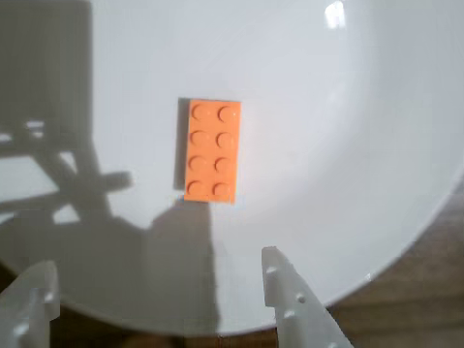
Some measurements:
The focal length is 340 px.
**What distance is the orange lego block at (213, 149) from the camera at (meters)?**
About 0.122 meters.

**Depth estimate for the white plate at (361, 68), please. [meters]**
About 0.126 meters.

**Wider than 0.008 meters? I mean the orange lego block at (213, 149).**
Yes.

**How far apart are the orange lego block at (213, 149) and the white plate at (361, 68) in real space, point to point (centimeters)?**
About 6.3 centimeters.

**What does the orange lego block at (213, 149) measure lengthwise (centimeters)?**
About 3.6 centimeters.

